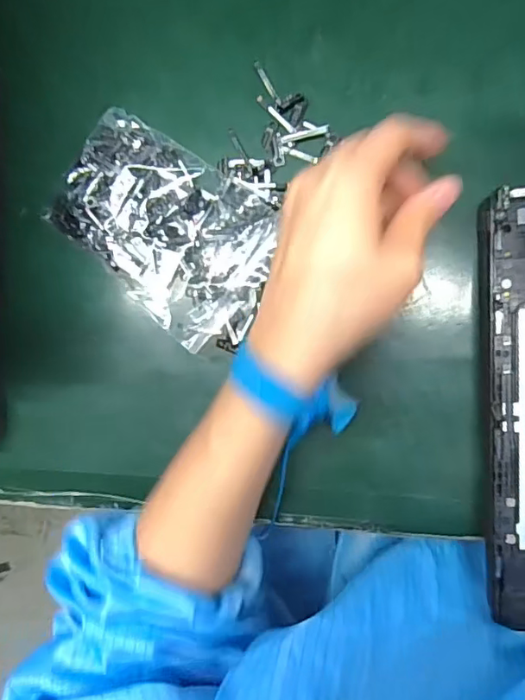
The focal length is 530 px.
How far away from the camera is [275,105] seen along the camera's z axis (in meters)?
0.328

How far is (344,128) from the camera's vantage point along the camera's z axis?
0.325m

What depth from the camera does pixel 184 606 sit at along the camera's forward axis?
26.6cm

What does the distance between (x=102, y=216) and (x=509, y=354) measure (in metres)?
0.252

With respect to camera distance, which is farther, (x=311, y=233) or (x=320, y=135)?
(x=320, y=135)

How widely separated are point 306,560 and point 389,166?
34.2 cm

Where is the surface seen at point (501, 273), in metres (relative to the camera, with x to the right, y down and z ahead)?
(0.132, -0.042, 0.295)

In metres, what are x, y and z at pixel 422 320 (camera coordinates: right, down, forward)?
(0.097, -0.018, 0.322)

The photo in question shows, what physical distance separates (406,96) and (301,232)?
140mm

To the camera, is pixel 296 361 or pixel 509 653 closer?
pixel 296 361

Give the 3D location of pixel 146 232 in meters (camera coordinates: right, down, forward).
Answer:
(-0.072, -0.073, 0.333)

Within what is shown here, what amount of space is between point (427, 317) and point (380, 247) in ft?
0.317

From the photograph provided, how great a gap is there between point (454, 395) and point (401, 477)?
0.195 feet

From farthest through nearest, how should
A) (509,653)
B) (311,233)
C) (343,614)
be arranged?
(509,653) > (343,614) > (311,233)

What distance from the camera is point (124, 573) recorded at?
275 millimetres

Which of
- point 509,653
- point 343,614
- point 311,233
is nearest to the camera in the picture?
point 311,233

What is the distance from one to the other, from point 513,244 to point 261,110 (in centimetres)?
17.0

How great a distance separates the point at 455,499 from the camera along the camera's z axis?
322 mm

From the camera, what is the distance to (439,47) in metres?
0.311

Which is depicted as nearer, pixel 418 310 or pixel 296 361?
pixel 296 361

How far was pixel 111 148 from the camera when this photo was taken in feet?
1.095

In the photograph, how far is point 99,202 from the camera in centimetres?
33.0

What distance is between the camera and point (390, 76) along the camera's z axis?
12.58 inches
